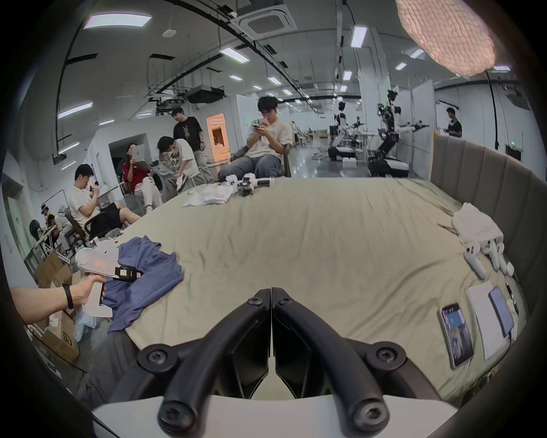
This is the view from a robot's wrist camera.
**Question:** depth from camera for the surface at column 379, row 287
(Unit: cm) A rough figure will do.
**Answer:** 29 centimeters

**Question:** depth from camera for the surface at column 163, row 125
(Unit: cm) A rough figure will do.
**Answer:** 552 centimeters

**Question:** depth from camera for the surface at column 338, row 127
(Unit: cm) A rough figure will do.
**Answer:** 341 centimeters

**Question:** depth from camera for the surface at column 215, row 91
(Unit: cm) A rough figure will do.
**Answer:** 529 centimeters

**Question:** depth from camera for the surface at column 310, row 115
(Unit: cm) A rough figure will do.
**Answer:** 621 centimeters

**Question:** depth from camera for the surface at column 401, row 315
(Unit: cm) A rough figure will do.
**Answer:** 22 centimeters

